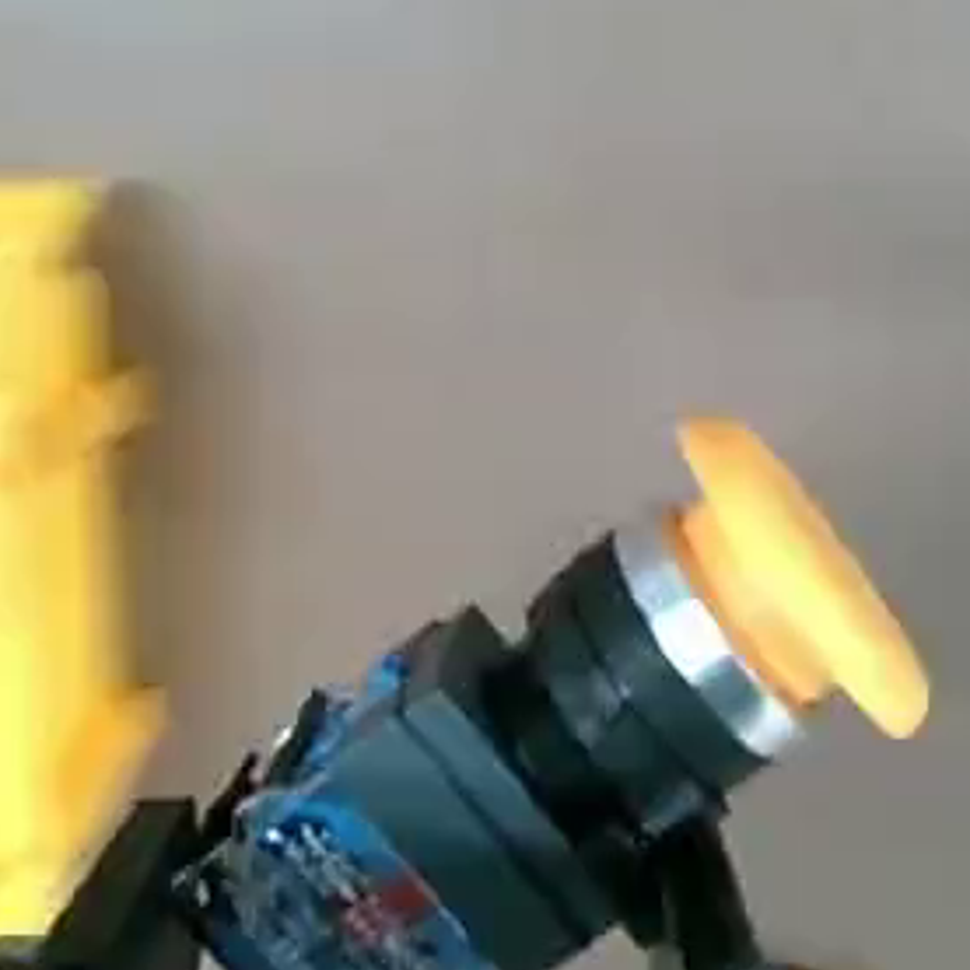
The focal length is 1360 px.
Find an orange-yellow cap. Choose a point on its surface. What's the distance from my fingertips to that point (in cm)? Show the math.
Where the fingertips would meet: pixel (427, 863), depth ~ 15.6 cm
Orange-yellow cap: pixel (768, 562), depth ~ 12.7 cm
Ahead = object depth - fingertip depth = 12.7 - 15.6 = -2.9 cm
Right of the fingertips ~ 3.3 cm
Down from the fingertips ~ -3.8 cm
Total distance = sqrt(ahead**2 + right**2 + down**2) = sqrt((-2.9)**2 + 3.3**2 + (-3.8)**2) = 5.8 cm
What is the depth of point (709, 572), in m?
0.131
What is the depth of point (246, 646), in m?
0.367
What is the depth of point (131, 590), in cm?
36.4
